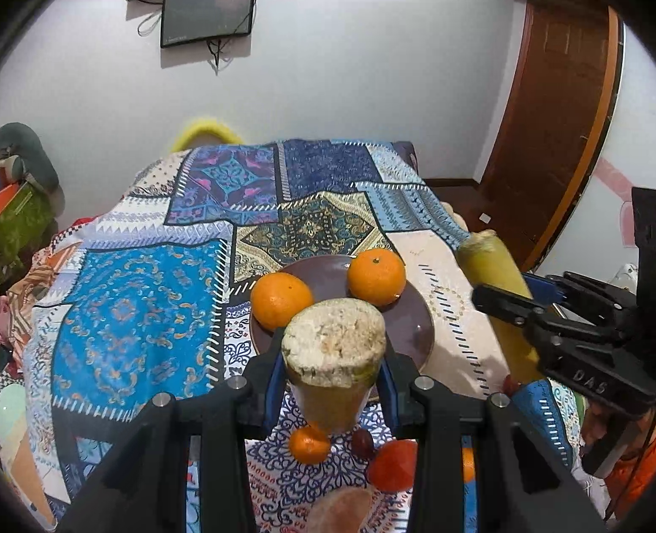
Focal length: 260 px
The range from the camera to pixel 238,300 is 28.8cm.
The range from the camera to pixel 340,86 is 109.4cm.
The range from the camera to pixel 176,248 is 32.8cm.
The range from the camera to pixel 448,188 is 188.3cm.
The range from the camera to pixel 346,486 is 15.7cm.
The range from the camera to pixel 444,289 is 32.5cm.
